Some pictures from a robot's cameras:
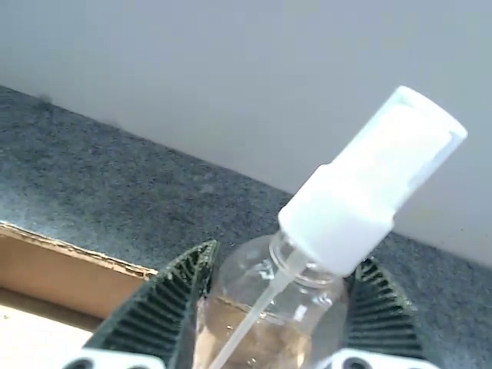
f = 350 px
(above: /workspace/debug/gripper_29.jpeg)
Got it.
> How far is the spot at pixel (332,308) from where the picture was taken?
10 cm.
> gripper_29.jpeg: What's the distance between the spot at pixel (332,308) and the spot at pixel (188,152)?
21 cm.
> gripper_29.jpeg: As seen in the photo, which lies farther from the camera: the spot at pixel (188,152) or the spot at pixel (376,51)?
The spot at pixel (188,152).
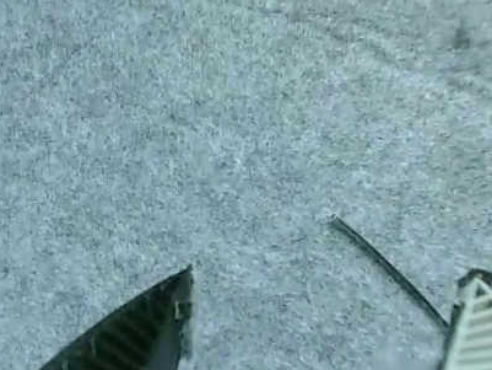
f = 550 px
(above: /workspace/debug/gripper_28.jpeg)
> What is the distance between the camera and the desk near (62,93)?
22 cm.
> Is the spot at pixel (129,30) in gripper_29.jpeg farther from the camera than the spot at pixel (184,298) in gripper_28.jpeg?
Yes.
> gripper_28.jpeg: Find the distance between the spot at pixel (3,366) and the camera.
21 cm.
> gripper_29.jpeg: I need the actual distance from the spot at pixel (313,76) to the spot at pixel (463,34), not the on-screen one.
8 cm.
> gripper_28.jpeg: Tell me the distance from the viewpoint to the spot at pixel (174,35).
21 cm.
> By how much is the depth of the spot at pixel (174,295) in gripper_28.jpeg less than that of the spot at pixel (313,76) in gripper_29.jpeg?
10 cm.
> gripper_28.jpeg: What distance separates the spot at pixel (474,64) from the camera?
18 cm.
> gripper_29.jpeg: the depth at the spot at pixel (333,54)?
21 cm.
